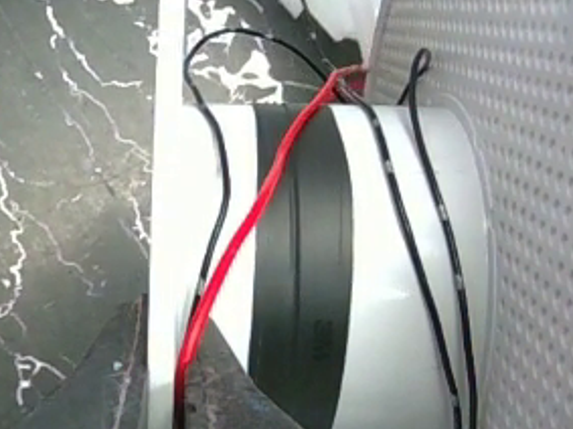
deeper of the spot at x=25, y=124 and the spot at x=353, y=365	the spot at x=25, y=124
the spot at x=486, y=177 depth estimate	17.2 cm
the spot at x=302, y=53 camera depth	48.4 cm
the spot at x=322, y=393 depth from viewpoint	17.4 cm
